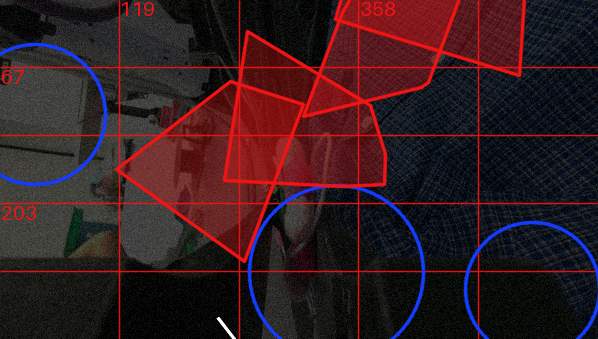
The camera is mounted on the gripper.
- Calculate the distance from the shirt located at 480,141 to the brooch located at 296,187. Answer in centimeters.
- 14.5 centimetres
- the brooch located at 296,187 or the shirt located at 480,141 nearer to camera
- The brooch
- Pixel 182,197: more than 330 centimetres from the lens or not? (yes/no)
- No
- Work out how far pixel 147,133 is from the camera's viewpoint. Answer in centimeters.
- 305.2 centimetres
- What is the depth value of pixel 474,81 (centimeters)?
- 25.0 centimetres
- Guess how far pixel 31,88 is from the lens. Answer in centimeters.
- 266.1 centimetres
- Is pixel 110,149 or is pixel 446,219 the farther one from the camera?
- Pixel 110,149
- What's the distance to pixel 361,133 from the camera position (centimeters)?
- 28.6 centimetres
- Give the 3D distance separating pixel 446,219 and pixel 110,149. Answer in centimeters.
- 340.6 centimetres
